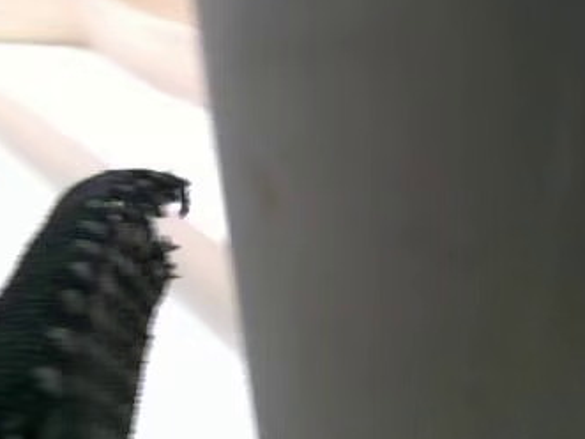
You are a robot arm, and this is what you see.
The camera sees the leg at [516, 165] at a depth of 4.5 centimetres.
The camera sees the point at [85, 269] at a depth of 7.4 centimetres.
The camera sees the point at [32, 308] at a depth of 6.8 centimetres.
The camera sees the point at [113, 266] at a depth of 7.7 centimetres.
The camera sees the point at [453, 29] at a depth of 4.1 centimetres.
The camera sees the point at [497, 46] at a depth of 4.1 centimetres.
